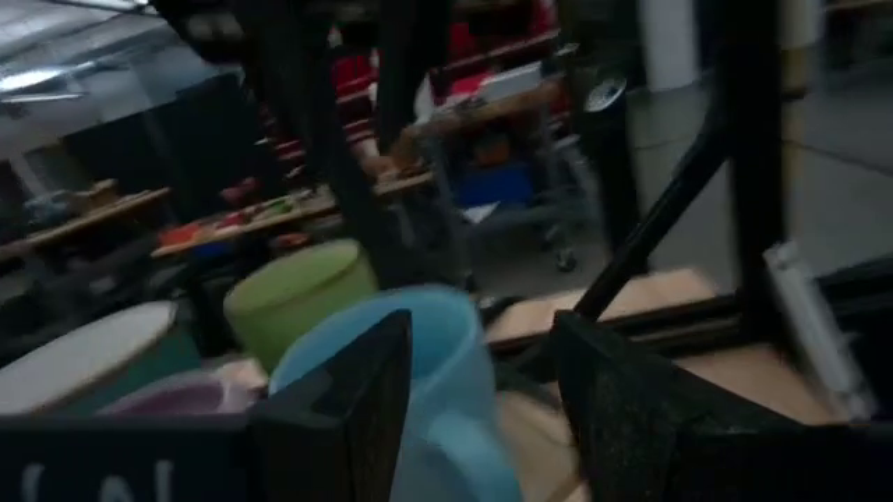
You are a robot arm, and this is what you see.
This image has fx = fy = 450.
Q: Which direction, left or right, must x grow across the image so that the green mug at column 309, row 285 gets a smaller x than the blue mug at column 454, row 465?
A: Right
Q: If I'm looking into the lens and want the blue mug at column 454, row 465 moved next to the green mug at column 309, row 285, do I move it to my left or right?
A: Right
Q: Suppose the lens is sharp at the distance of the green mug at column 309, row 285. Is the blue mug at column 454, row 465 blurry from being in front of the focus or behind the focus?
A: In front of the focus
